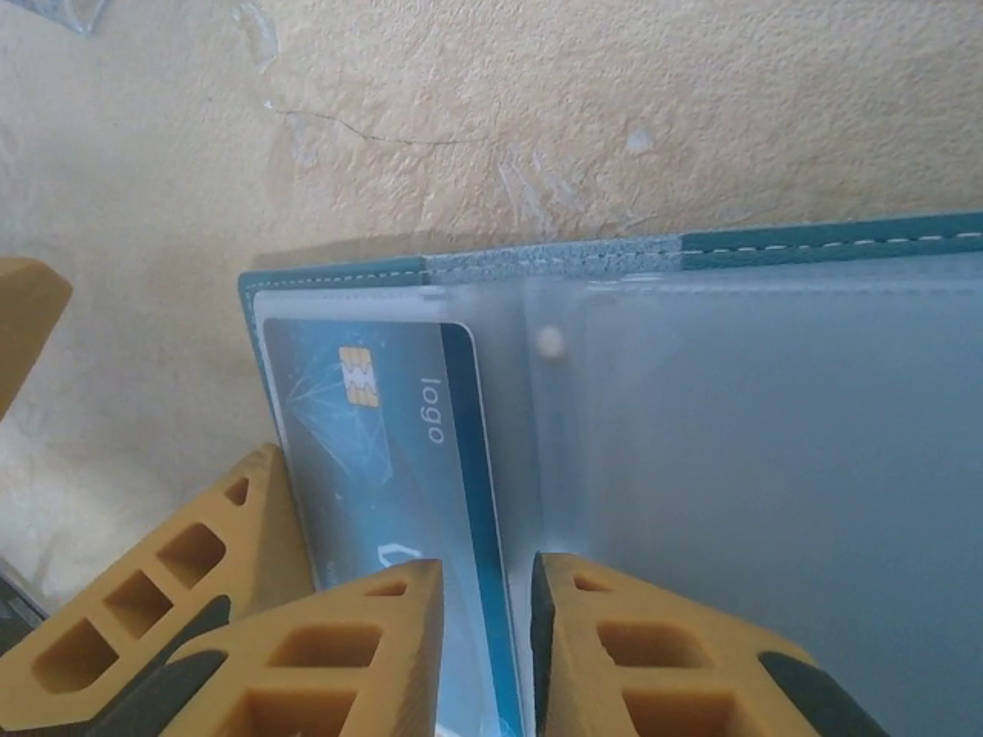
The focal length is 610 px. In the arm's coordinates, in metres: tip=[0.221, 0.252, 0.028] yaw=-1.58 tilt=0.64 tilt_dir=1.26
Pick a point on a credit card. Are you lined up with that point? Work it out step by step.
Credit card: pixel (377, 399)
Where the gripper would land if lowered vertically: (526, 553)
Gap right in the picture ≈ -0.030 m
Gap up in the picture ≈ 0.022 m
Picture right, in the arm's axes = (cos(yaw), sin(yaw)) = (cos(-1.58), sin(-1.58)) = (-0.009, -1.000)
Picture up, in the arm's axes = (-sin(yaw), cos(yaw)) = (1.000, -0.009)
Move = gap right × picture right + gap up × picture up = -0.030 × (-0.009, -1.000) + 0.022 × (1.000, -0.009) = (0.022, 0.030) m
New position = tip + move = (0.221, 0.252) + (0.022, 0.030) = (0.243, 0.282) m
Length of the move = √(0.022² + 0.030²) = 0.037 m
Lined up (within 0.02 m)? 0.037 ≥ 0.02, so no
